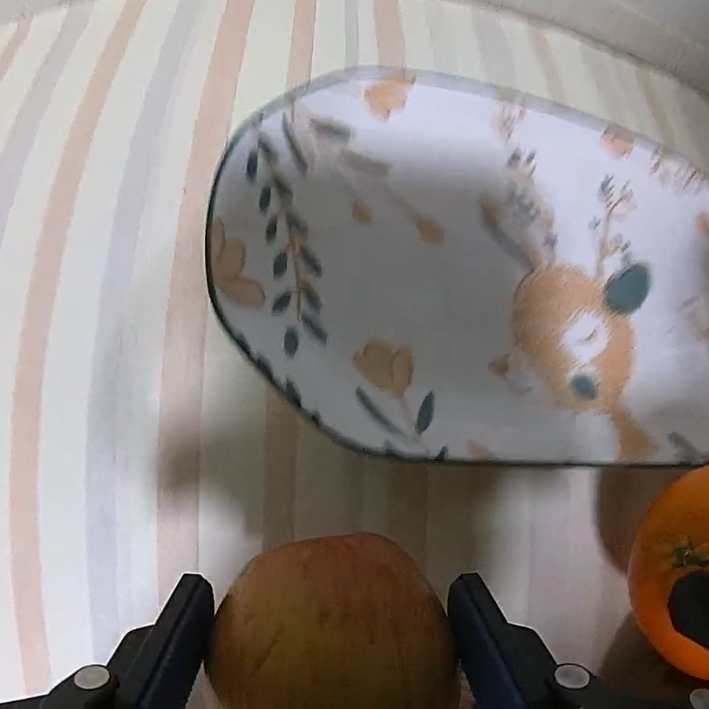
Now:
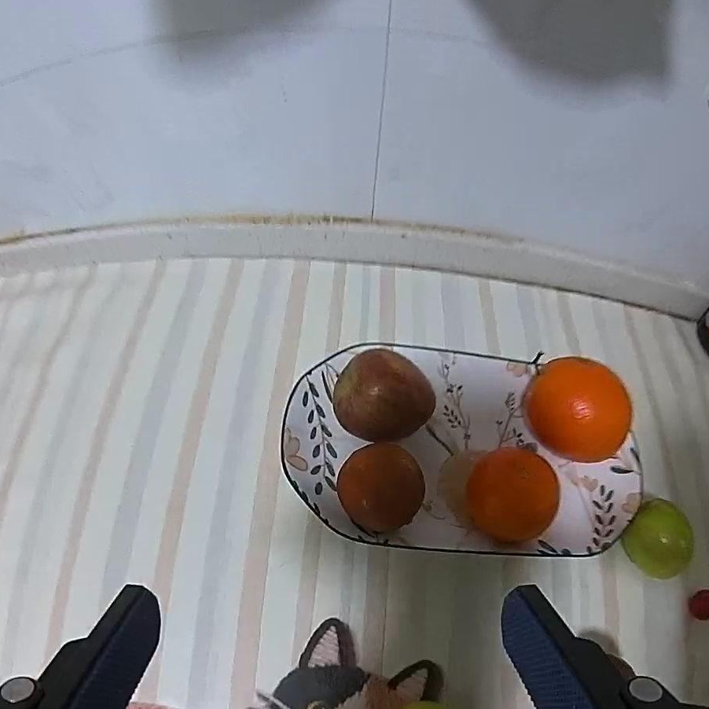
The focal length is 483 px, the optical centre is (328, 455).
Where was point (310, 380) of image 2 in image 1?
[260, 131]
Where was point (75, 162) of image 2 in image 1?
out of view
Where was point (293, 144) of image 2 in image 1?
out of view
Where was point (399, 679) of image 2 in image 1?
hidden
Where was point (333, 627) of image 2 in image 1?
hidden
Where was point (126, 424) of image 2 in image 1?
out of view
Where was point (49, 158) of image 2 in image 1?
out of view
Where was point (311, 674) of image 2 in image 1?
hidden
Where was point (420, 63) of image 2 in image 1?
out of view
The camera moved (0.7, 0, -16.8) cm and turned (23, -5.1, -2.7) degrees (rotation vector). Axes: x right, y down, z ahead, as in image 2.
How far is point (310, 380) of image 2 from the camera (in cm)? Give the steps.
Same point in image 1: (260, 131)
Lens distortion: too large to triangulate
Depth ≈ 35.0 cm
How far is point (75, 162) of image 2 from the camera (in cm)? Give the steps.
Same point in image 1: out of view, so can't triangulate
Depth ≈ 33.5 cm
